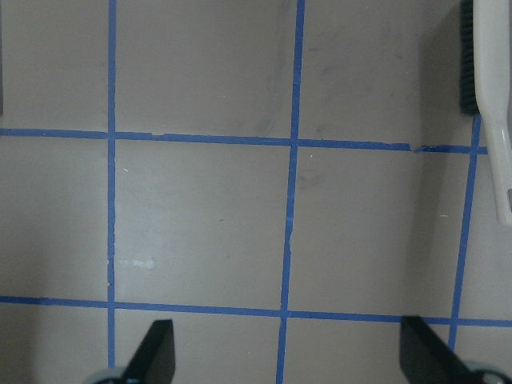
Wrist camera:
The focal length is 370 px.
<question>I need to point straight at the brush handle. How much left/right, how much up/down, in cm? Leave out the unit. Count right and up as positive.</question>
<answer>(25.3, 23.1)</answer>
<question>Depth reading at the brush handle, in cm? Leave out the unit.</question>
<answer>41.7</answer>
